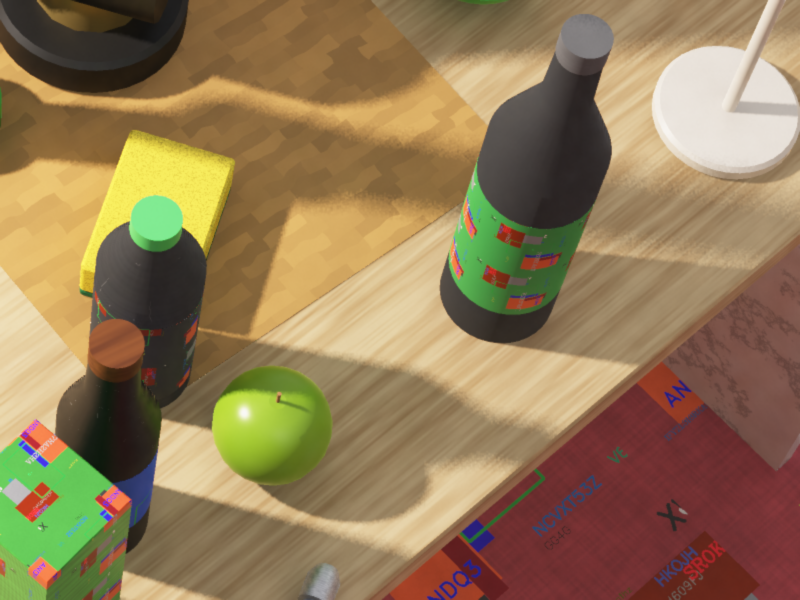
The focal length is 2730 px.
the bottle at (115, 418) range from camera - 5.0 ft
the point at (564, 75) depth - 5.0 ft
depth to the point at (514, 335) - 5.8 ft
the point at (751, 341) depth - 8.1 ft
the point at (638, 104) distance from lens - 6.1 ft
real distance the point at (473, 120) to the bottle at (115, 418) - 1.4 ft
